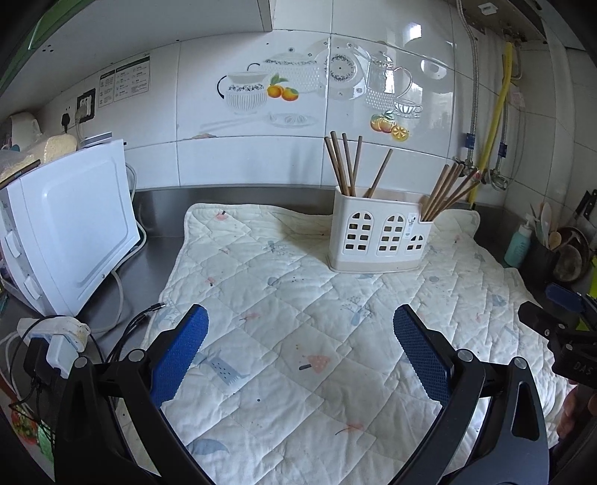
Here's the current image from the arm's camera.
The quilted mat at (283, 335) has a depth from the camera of twenty-eight centimetres.
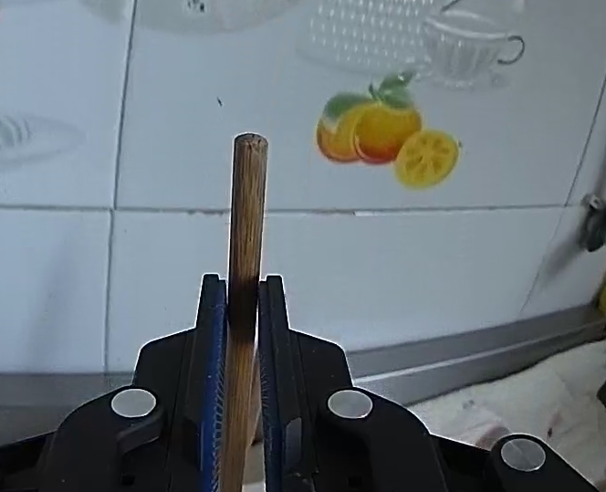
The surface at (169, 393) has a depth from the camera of nine centimetres.
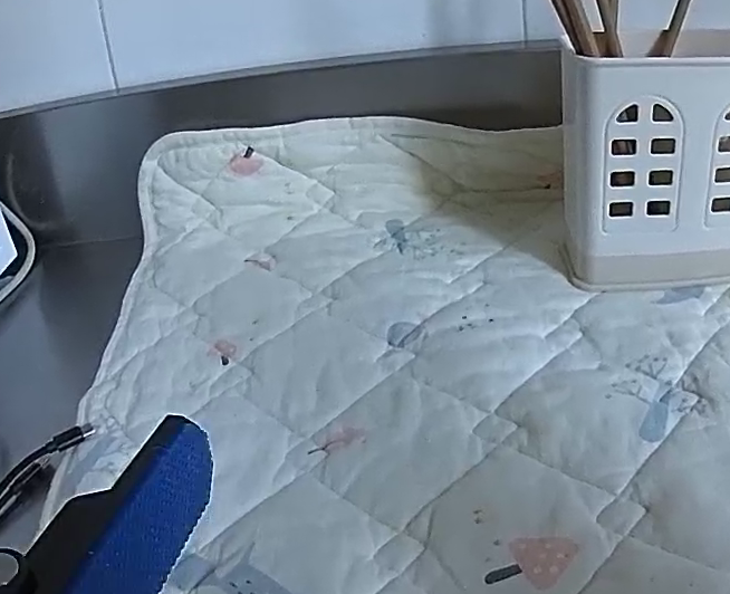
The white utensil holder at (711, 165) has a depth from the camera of thirty-four centimetres.
